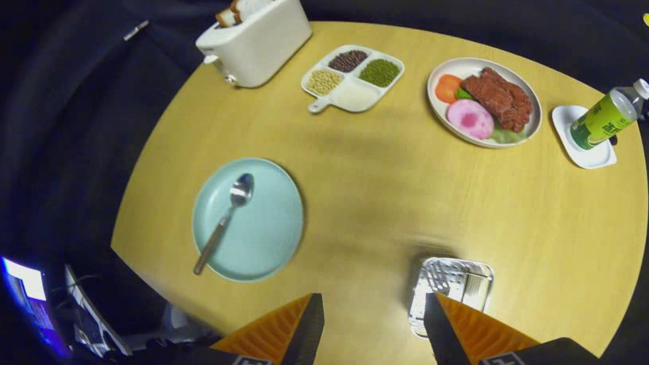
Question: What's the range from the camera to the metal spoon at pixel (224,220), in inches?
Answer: 15.9in.

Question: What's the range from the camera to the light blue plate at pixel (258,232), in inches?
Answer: 15.1in.

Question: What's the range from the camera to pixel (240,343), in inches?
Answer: 3.4in.

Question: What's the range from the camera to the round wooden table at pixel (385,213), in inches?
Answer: 13.6in.

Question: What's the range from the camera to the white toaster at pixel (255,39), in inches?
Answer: 15.4in.

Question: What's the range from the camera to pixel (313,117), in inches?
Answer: 17.3in.

